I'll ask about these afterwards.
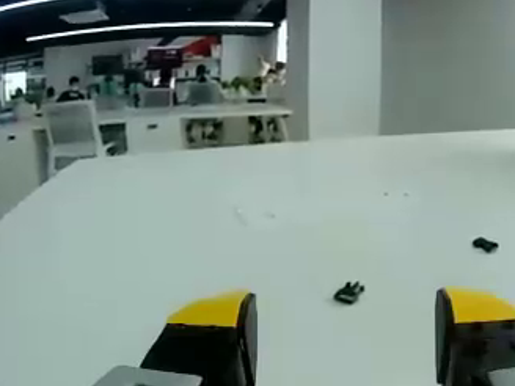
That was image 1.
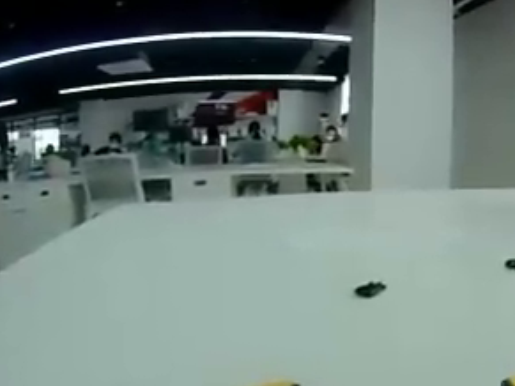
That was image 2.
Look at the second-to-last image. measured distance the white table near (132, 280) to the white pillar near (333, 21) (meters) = 2.58
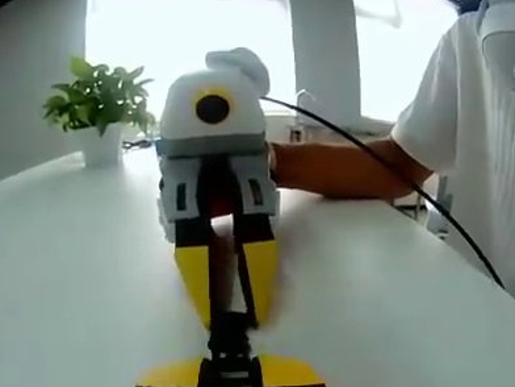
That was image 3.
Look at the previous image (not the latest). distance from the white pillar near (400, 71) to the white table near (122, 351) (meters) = 2.72
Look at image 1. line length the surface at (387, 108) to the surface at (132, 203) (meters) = 3.45
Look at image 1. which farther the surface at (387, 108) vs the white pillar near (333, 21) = surface at (387, 108)
